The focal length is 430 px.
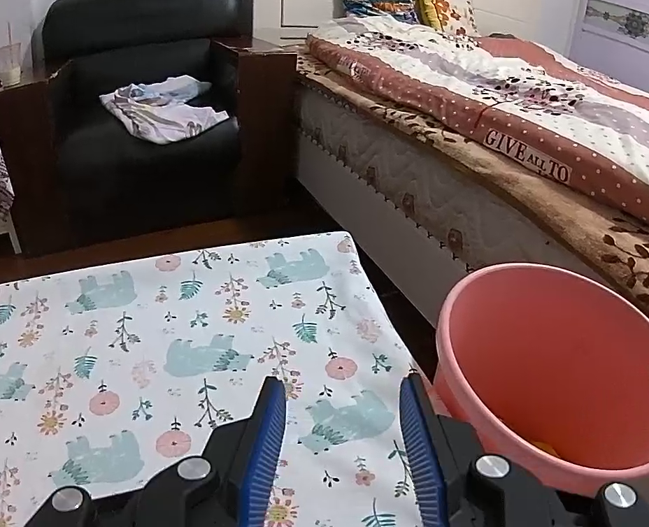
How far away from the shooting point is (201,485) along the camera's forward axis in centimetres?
7.1

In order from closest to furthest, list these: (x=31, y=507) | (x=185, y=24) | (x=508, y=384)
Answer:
(x=31, y=507), (x=508, y=384), (x=185, y=24)

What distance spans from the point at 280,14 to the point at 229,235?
993 mm

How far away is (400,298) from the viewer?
3.535 ft

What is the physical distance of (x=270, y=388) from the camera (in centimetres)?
11.3

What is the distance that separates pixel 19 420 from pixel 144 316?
0.14 m

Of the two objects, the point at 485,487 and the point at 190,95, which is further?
the point at 190,95

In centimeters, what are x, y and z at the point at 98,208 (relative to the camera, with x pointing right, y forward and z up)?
(-66.6, 114.0, 16.6)

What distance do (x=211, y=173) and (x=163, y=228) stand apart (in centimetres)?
23.4

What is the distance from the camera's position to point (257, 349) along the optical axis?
0.31 m

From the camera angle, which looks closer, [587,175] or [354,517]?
[354,517]

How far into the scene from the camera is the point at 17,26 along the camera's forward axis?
3.871 feet

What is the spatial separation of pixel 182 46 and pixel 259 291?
4.692 ft

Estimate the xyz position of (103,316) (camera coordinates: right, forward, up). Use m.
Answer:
(-0.185, 0.324, -0.042)

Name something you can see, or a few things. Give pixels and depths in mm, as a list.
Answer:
- bed (558, 142): 591 mm
- black armchair (138, 86): 1233 mm

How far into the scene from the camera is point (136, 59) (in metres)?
1.34

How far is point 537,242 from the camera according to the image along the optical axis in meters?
0.60

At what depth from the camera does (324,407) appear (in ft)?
0.90
